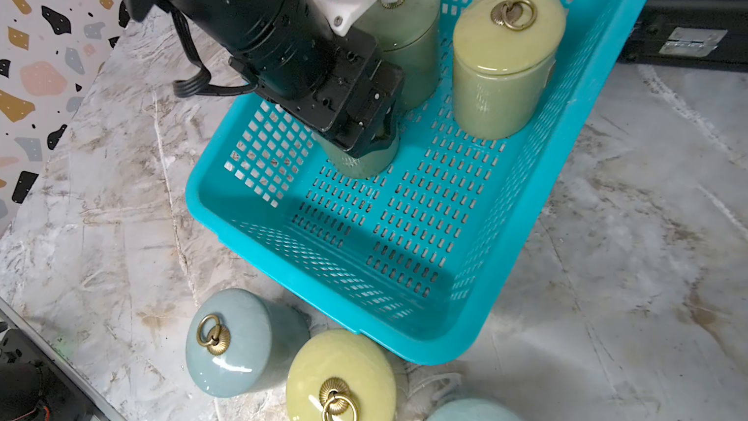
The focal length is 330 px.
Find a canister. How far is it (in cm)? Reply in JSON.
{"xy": [511, 27], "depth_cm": 24.3}
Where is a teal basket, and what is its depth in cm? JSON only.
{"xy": [396, 250], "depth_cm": 32.6}
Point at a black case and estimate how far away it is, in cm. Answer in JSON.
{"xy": [725, 16], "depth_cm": 24.9}
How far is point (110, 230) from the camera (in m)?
0.47
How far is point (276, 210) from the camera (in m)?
0.37
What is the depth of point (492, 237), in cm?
22.8
